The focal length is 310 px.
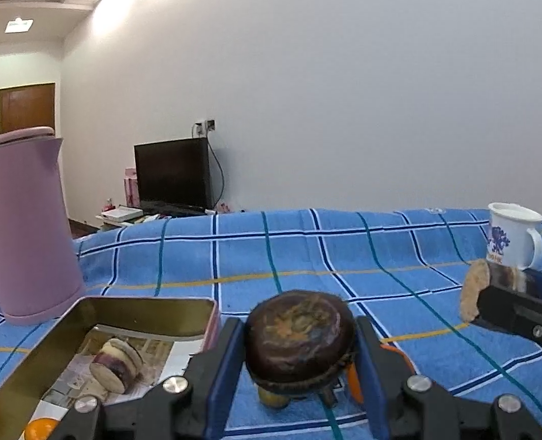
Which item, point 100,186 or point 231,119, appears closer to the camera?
point 231,119

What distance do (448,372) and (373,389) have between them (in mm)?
193

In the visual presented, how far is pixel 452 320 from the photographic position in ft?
0.917

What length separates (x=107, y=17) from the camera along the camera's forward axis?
2462 mm

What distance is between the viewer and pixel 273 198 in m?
1.789

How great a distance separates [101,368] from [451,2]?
5.617ft

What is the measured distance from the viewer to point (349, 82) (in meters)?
1.405

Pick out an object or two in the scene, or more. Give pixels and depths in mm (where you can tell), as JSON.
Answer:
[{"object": "tin", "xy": [143, 306], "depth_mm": 272}, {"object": "cloth", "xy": [408, 250], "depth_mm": 455}, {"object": "orange", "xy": [39, 433]}, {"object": "pink kettle", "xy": [19, 224]}, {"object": "dark round fruit", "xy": [299, 343], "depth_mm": 98}]

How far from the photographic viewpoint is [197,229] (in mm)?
465

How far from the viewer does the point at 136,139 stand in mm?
2415

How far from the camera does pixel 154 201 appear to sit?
7.212ft

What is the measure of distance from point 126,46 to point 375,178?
248.7cm

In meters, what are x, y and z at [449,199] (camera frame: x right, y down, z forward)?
(0.814, -0.107, 1.257)

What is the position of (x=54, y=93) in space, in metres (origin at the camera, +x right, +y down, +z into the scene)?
(-3.049, -1.825, 3.304)

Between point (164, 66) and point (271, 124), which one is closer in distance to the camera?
point (271, 124)

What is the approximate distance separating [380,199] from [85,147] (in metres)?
3.154

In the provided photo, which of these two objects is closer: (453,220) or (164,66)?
(453,220)

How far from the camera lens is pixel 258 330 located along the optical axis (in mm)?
107
